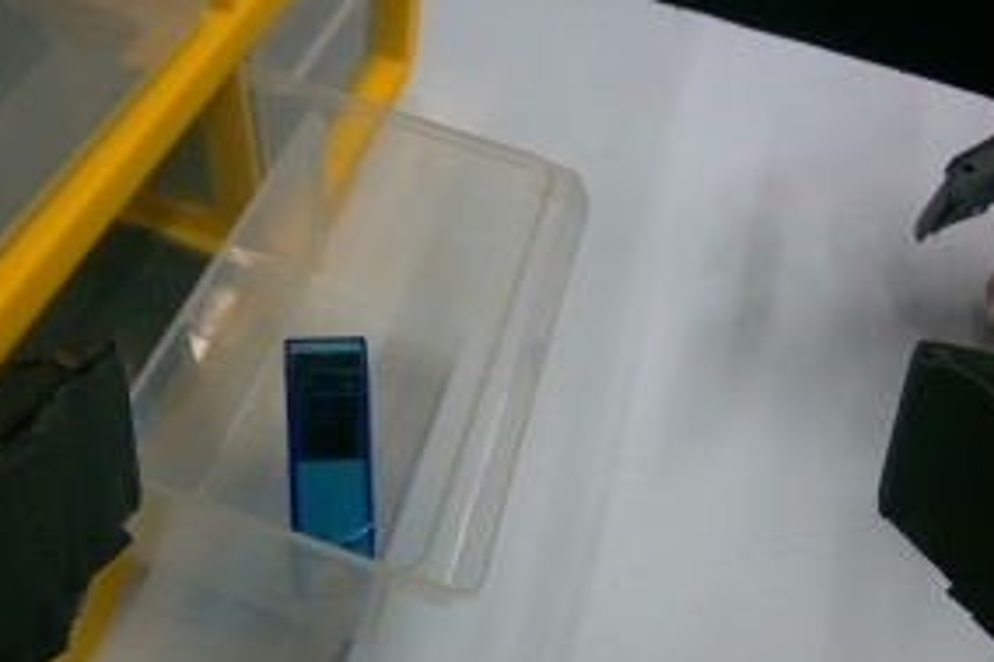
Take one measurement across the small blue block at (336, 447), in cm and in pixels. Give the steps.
Actual size ≈ 2.1 cm
Edge pixels: (289, 450), (370, 446)
Size in the image = √((370 - 289)² + (450 - 446)²) = 81 px
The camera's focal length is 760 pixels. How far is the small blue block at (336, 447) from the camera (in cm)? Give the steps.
Distance from the camera = focal length · actual size / size in the image = 760 · 2.1 / 81 = 19.7 cm
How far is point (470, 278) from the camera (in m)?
0.249
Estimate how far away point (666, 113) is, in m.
0.377
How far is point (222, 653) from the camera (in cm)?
22.3
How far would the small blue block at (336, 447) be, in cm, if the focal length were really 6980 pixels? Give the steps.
Distance from the camera = focal length · actual size / size in the image = 6980 · 2.1 / 81 = 181.0 cm
